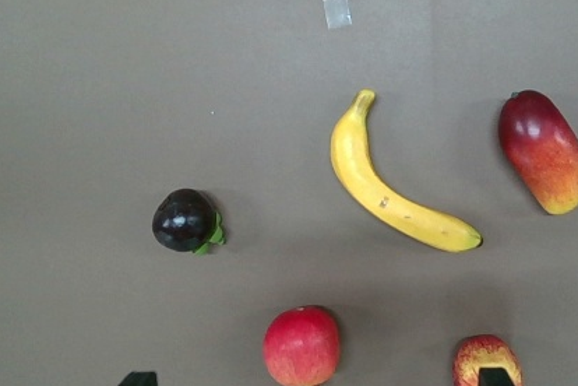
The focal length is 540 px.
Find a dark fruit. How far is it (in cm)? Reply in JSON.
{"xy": [186, 218], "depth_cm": 52.0}
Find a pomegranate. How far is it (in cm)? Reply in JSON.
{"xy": [300, 346], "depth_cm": 51.4}
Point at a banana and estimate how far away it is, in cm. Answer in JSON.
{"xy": [440, 230], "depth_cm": 51.7}
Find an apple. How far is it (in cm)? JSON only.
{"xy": [480, 351], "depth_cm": 52.3}
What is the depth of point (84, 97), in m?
0.562
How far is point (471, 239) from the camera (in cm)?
52.2
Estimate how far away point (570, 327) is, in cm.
55.7
